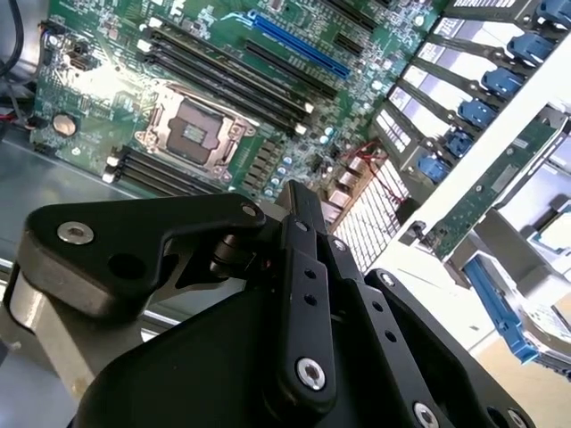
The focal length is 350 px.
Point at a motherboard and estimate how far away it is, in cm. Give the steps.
Pixel: (244, 95)
Opposite edges: (35, 105), (379, 105)
Size in the image = 379 − 35 = 344 px
Real size ≈ 32.2 cm
Distance from the camera = focal length × real size / size in the image = 350 × 32.2 / 344 = 32.8 cm
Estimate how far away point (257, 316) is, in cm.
8.0
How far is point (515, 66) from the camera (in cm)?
20.0
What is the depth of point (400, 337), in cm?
8.3
